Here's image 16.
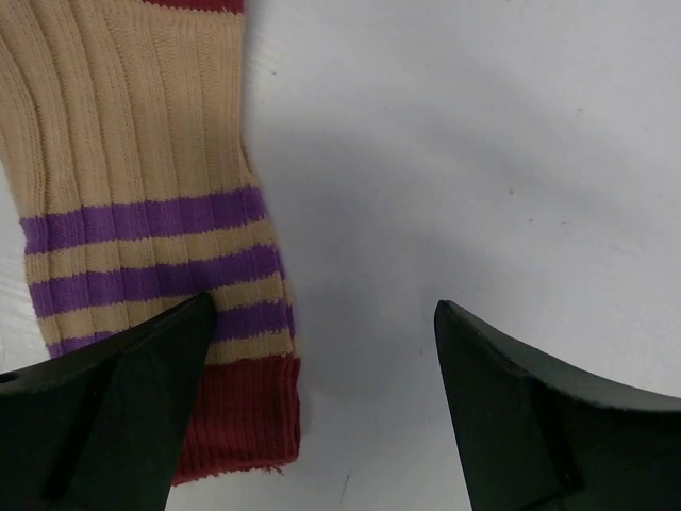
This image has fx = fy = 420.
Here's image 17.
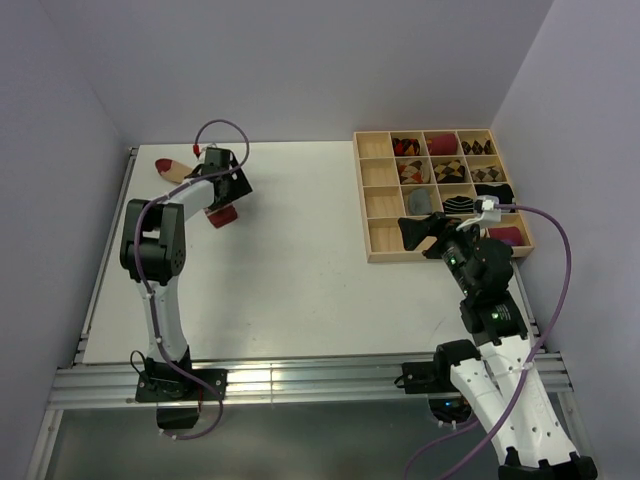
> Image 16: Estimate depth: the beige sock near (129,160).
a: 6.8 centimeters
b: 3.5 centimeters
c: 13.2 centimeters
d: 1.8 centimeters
c
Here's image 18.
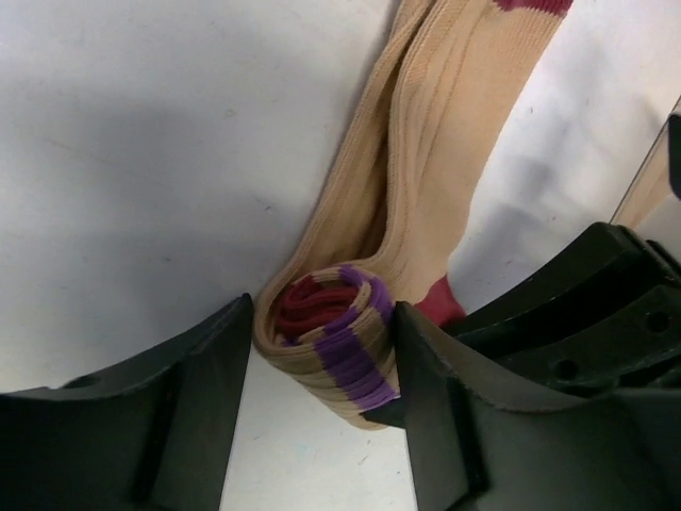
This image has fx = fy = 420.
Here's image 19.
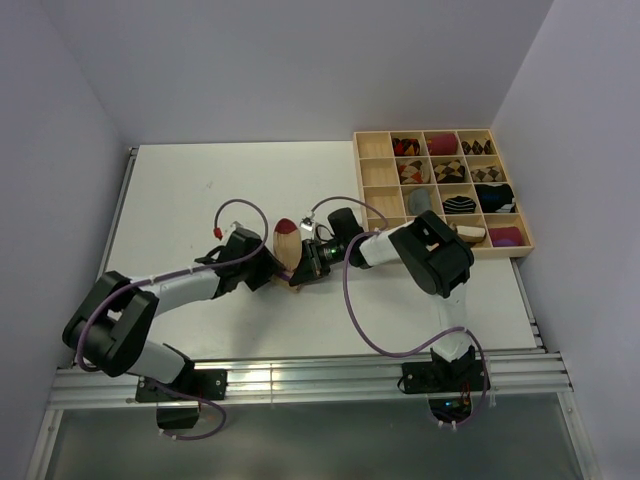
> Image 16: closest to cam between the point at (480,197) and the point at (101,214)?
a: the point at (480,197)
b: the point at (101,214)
b
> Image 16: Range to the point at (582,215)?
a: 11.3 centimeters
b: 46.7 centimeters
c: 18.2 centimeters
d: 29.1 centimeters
c
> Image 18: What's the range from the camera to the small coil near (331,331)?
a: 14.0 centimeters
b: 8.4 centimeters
a
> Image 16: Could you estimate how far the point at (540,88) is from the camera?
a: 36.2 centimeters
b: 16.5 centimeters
b
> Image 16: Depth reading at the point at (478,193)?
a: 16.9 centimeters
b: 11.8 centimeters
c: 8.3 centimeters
a
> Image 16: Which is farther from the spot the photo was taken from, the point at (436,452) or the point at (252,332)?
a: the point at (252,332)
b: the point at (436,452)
b
